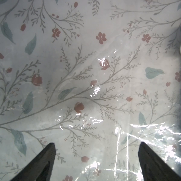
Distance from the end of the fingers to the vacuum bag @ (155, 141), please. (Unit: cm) 12.0
